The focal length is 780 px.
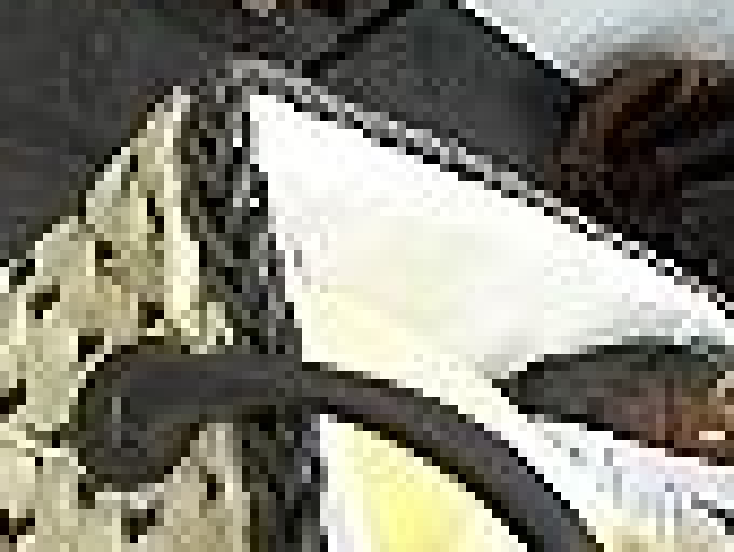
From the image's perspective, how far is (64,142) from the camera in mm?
1068

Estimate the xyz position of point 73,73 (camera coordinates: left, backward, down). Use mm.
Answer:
(402, -1111, -279)

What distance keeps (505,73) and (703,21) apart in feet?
1.55

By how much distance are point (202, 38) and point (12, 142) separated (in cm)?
39.2

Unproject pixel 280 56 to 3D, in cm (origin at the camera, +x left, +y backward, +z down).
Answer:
(15.0, -140.7, -39.2)

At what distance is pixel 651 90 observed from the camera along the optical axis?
1.82 metres

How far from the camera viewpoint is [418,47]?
1.68 m

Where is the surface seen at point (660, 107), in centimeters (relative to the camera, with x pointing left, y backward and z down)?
(-71.1, -183.1, -40.7)

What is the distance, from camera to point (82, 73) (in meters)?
1.12

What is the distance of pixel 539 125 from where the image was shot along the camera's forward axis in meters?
1.95

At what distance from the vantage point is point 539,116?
196.4 cm

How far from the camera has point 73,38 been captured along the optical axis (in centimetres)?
112.4

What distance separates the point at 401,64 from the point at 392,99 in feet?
0.34

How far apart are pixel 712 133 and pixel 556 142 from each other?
52.4 cm

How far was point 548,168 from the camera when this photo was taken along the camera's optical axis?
1917 millimetres

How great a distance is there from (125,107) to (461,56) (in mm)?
896

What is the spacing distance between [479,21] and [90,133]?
963mm

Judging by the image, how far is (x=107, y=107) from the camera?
3.716 feet
